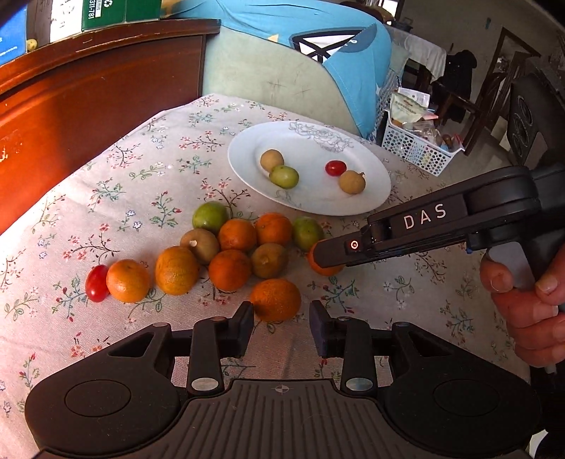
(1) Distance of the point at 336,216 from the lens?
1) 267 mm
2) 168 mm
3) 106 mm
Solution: 1
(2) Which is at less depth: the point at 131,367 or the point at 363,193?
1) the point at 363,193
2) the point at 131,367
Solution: 2
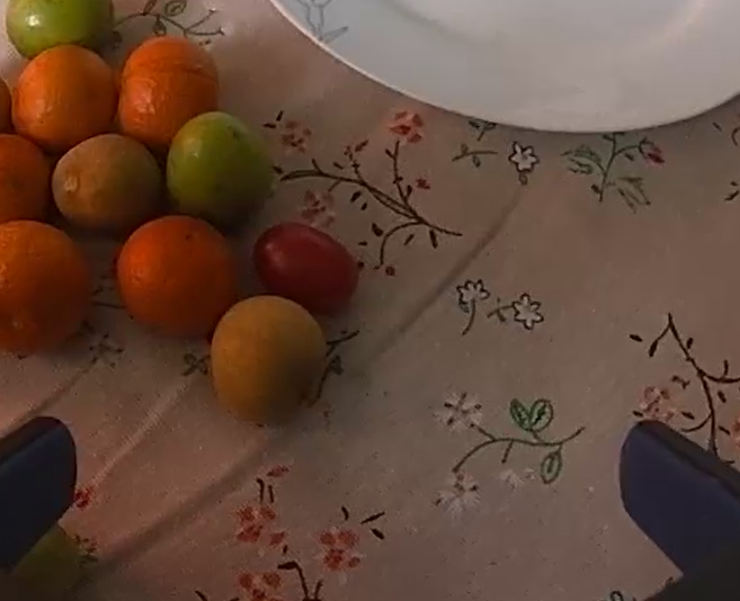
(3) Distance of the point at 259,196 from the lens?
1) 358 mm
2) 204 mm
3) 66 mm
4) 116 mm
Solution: 2
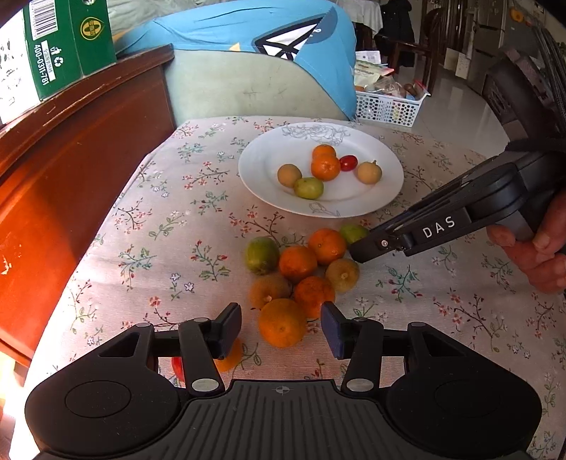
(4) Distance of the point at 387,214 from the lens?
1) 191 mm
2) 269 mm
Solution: 2
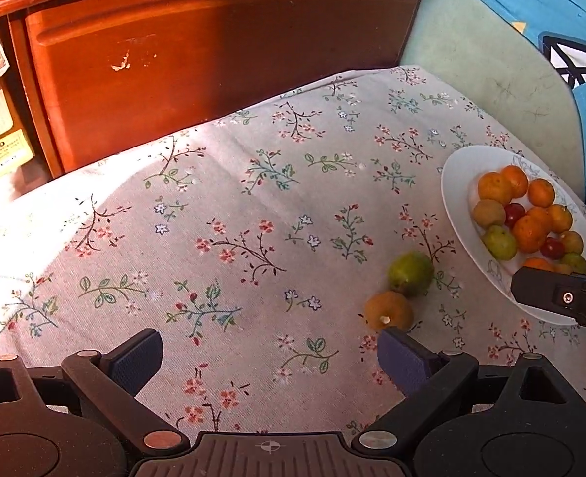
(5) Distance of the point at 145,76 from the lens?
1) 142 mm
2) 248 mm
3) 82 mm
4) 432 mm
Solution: 2
